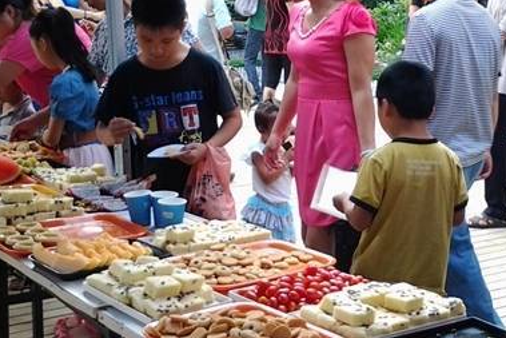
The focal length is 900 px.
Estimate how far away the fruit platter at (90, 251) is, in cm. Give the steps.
Edges: (31, 252), (149, 252)
True size ≈ 33.7 cm
Size in the image = 149 − 31 = 118 px
Distance = focal length × true size ÷ size in the image = 900 × 33.7 ÷ 118 = 257.0 cm
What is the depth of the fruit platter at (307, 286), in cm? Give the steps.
Edges: (236, 293), (362, 280)
True size ≈ 32.3 cm
Size in the image = √((362 − 236)² + (293 − 280)²) = 127 px
Distance = focal length × true size ÷ size in the image = 900 × 32.3 ÷ 127 = 228.9 cm
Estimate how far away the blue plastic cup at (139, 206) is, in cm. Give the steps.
Edges: (143, 189), (143, 227)
True size ≈ 12.6 cm
Size in the image = 227 − 189 = 38 px
Distance = focal length × true size ÷ size in the image = 900 × 12.6 ÷ 38 = 298.4 cm
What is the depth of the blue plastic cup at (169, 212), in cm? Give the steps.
Edges: (153, 211), (185, 211)
True size ≈ 10.7 cm
Size in the image = 185 − 153 = 32 px
Distance = focal length × true size ÷ size in the image = 900 × 10.7 ÷ 32 = 300.9 cm
